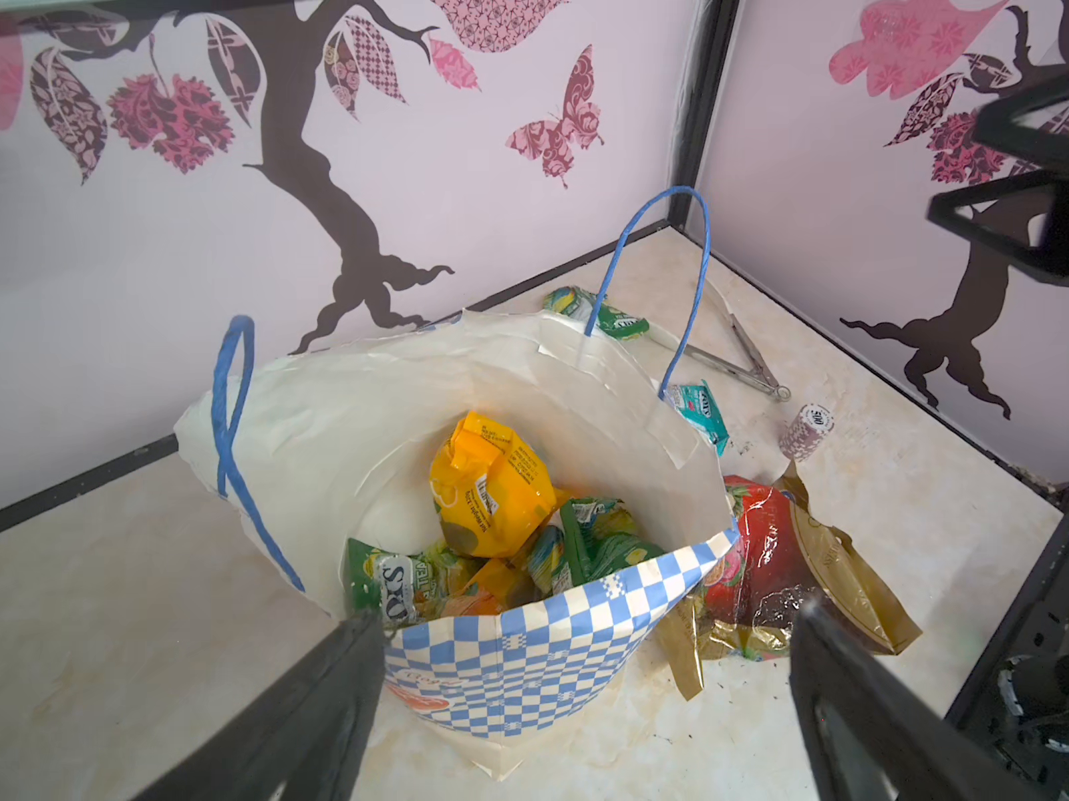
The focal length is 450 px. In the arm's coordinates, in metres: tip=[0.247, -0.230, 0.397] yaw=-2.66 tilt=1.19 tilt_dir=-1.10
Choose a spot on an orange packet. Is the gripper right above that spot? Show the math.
Orange packet: at (488, 503)
Going straight down, the gripper lands at: (563, 762)
Offset right in the picture ≈ -0.076 m
Offset up in the picture ≈ 0.178 m
Picture right, in the arm's axes = (cos(yaw), sin(yaw)) = (cos(-2.66), sin(-2.66)) = (-0.886, -0.463)
Picture up, in the arm's axes = (-sin(yaw), cos(yaw)) = (0.463, -0.886)
Move = offset right · picture right + offset up · picture up = -0.076 · (-0.886, -0.463) + 0.178 · (0.463, -0.886) = (0.150, -0.123) m
Target = tip + move = (0.247, -0.230) + (0.150, -0.123) = (0.397, -0.353) m
Length of the move = √(0.150² + (-0.123)²) = 0.194 m
Lined up (within 0.02 m)? 0.194 ≥ 0.02, so no
